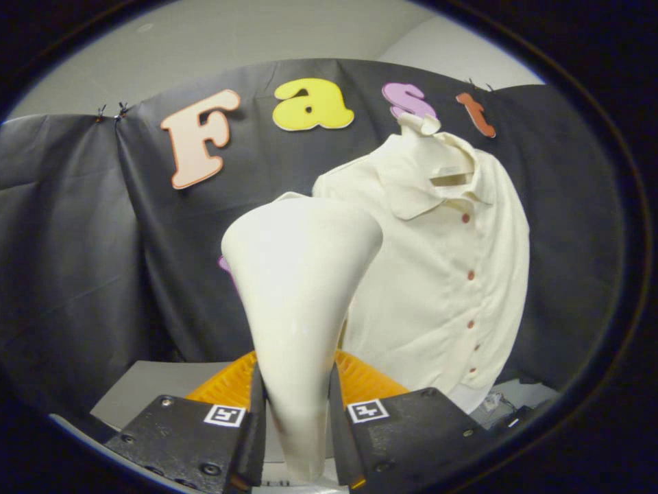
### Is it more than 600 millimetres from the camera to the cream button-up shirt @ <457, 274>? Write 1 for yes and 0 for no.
0

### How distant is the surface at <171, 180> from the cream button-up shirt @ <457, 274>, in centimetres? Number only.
70.9

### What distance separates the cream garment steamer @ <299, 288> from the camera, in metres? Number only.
0.103

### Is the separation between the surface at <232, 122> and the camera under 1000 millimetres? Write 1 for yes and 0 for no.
1

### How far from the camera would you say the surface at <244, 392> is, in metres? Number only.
0.077

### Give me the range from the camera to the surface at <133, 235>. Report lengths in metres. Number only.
0.441

